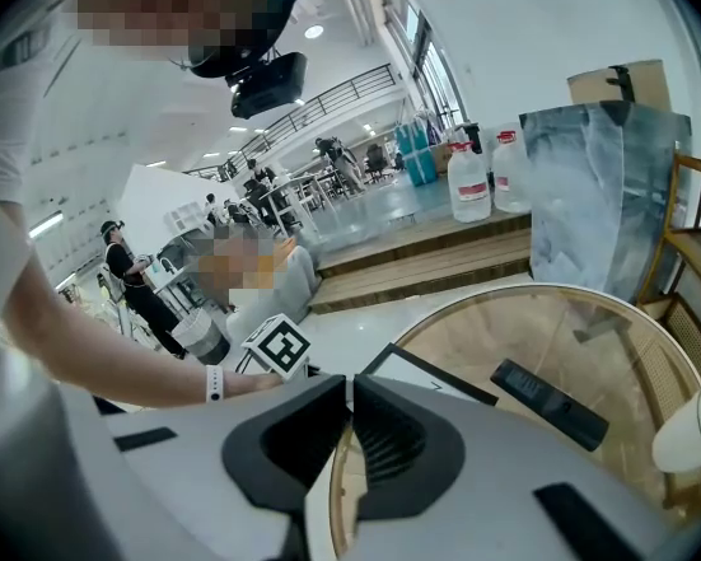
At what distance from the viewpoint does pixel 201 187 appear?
4.63 meters

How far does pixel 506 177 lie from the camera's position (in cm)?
97.5

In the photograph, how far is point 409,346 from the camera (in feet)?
1.15

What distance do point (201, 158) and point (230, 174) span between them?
136.1 cm

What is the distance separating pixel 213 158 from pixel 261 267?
7886 mm

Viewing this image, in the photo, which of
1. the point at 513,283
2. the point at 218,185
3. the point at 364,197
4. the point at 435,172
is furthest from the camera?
the point at 218,185

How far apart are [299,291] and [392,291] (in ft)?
2.14

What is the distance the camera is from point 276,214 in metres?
2.57

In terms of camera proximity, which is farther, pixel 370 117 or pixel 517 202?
pixel 370 117

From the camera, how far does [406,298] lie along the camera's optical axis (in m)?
1.15

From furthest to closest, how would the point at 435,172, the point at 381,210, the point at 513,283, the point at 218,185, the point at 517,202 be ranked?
the point at 218,185, the point at 435,172, the point at 381,210, the point at 517,202, the point at 513,283

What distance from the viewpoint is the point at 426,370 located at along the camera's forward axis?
27.6cm

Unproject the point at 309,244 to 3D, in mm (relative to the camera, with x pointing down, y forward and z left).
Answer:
(-399, 2103, 456)

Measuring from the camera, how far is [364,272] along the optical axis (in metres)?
1.43

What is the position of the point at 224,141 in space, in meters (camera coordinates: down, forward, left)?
(-5.113, 5.419, 4.645)

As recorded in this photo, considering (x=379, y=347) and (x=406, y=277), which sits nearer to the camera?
(x=379, y=347)

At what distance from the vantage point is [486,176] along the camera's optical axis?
1.04 m

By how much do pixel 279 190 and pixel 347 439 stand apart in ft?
8.76

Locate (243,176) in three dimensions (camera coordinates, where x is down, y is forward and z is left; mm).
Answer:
(-3837, 6041, 3929)

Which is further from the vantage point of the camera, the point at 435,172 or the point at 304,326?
the point at 435,172

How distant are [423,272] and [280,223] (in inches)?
89.92

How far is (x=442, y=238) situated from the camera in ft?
4.03

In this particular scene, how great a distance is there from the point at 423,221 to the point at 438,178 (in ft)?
5.14
